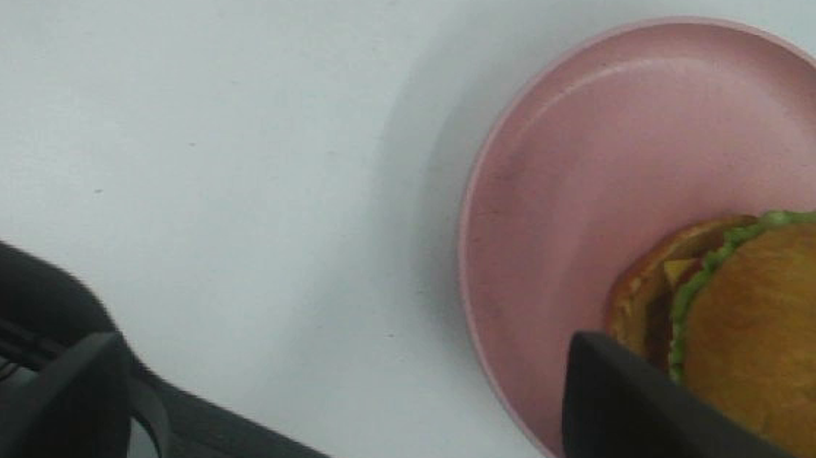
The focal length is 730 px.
* **left or right from the fingertips to the round pink plate at 583,196:** Right.
* **the burger at 746,318 L/R of the fingertips:** Right.
* **the burger at 746,318 camera distance:** 0.250 metres.
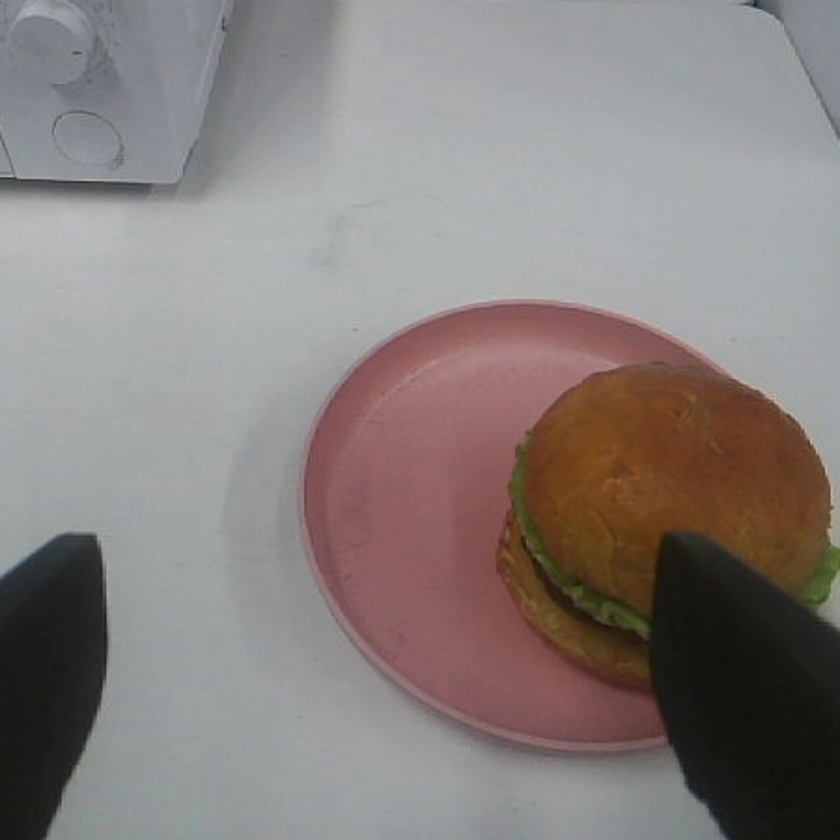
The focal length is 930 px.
* **left or right from the fingertips to the round pink plate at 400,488:** Right.
* **the burger L/R of the fingertips:** Right.
* **the burger camera distance:** 0.299 metres.
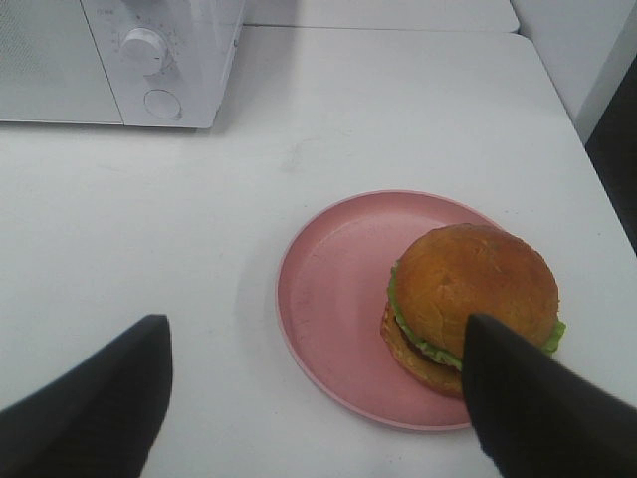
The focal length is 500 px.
* **left or right from the fingertips to the burger:** Right.
* **the round pink plate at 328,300 L/R of the fingertips:** Right.
* **the burger camera distance:** 0.297 metres.
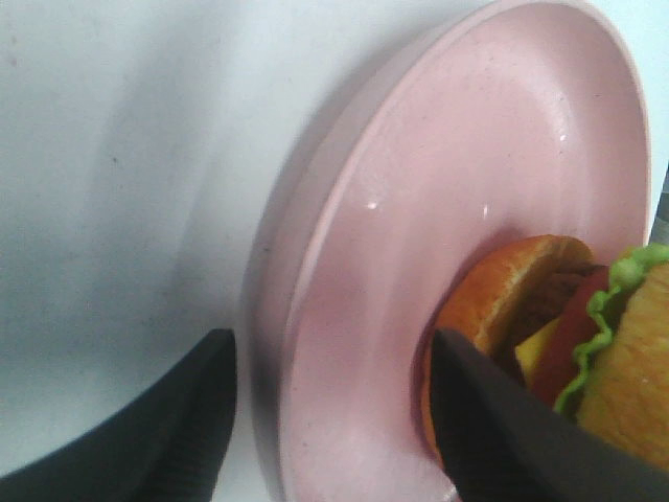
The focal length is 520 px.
* **left or right from the fingertips to the burger at 544,324:** Right.
* **the round pink plate at 470,146 L/R of the fingertips:** Right.
* **the burger at 544,324 camera distance:** 0.163 metres.
